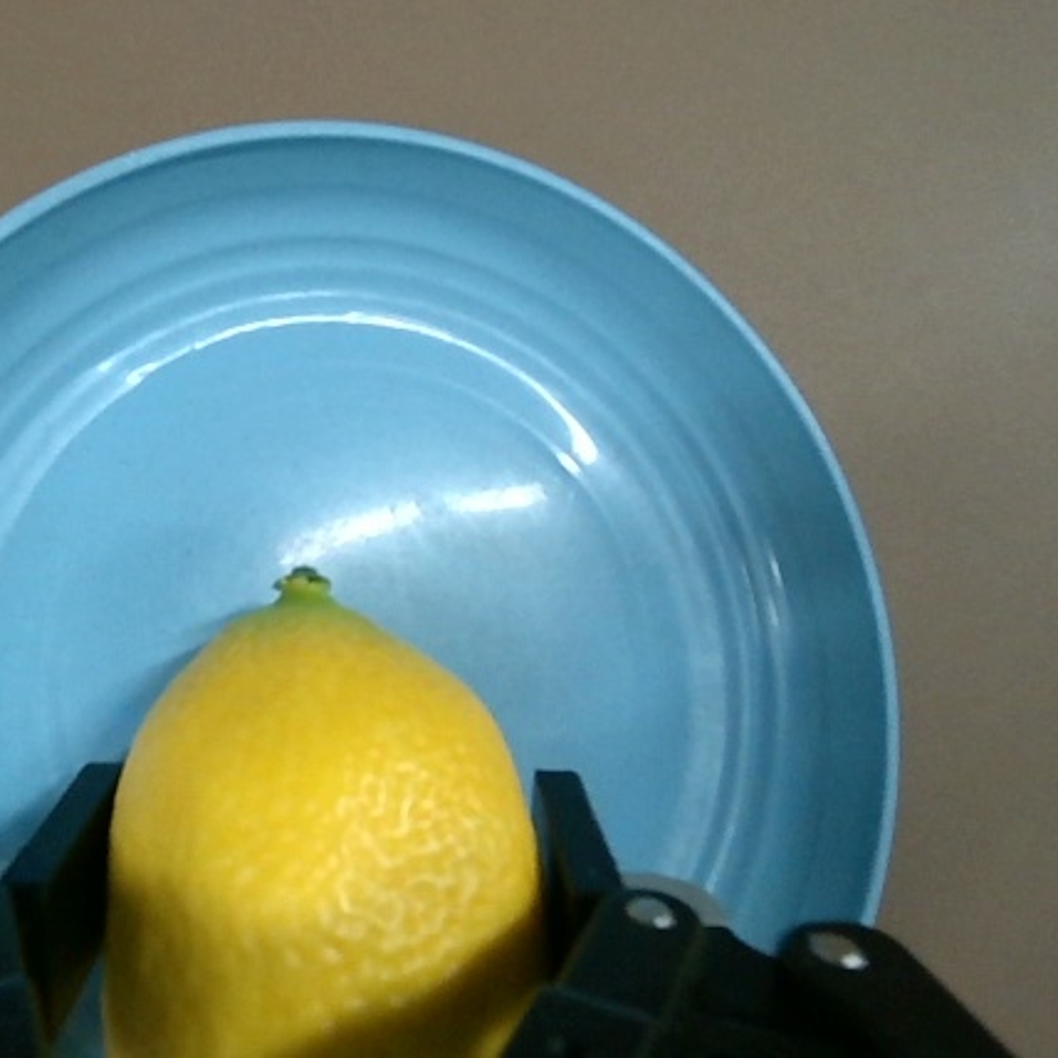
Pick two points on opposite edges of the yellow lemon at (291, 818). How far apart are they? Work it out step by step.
Real size ≈ 5.6 cm
Endpoints: (112, 818), (530, 818)
Size in pixels = 530 − 112 = 418 px
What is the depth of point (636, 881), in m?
0.137
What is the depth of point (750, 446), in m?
0.193
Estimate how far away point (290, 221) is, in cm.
17.9
